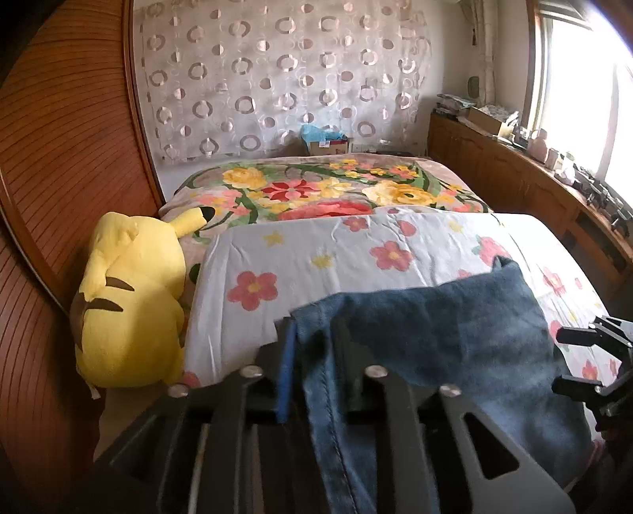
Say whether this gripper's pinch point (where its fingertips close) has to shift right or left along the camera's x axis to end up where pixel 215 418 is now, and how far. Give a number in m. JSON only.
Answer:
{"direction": "left", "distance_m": 0.027}

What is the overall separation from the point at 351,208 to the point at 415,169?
24.40 inches

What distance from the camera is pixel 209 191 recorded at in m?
0.915

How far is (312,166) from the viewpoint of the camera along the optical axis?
1.146 meters

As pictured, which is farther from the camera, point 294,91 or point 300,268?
point 294,91

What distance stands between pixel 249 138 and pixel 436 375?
1931mm

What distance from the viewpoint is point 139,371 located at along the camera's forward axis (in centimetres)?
28.2

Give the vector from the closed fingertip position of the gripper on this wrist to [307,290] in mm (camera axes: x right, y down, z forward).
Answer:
(-7, -5, 124)

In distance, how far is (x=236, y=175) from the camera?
1055 mm

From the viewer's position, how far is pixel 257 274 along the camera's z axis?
0.268m

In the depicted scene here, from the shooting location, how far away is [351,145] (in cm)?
183.6

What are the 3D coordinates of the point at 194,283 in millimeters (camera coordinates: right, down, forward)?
(-282, 51, 523)

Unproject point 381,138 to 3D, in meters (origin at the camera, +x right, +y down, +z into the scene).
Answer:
(0.570, -1.040, 1.799)

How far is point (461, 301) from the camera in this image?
0.151 m

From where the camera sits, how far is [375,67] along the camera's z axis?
1.370 metres

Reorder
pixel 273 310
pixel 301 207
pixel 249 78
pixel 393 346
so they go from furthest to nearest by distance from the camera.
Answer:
pixel 249 78
pixel 301 207
pixel 273 310
pixel 393 346

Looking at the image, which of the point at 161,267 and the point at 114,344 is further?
the point at 161,267

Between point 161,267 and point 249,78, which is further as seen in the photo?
point 249,78

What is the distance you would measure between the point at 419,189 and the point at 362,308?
1.038 meters

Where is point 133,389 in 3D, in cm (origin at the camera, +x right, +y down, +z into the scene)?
(-37.0, 26.2, 34.1)

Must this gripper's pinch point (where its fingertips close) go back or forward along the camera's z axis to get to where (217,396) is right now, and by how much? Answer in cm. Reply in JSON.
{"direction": "back", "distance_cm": 6.5}

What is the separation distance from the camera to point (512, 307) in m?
0.145

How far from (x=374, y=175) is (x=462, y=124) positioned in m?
1.146

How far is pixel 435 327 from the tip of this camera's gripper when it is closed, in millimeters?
83

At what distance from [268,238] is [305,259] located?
0.209 ft

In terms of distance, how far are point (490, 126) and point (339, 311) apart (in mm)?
1895

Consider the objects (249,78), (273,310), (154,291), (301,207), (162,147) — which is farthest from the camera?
(162,147)
